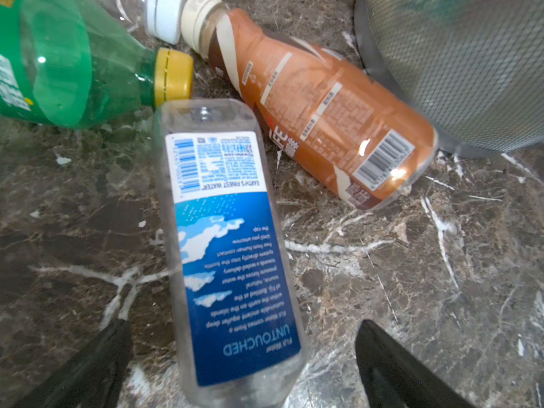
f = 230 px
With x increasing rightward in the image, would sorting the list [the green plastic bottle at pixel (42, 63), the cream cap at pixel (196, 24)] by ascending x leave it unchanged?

yes

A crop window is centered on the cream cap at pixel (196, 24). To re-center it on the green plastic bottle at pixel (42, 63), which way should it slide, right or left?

left

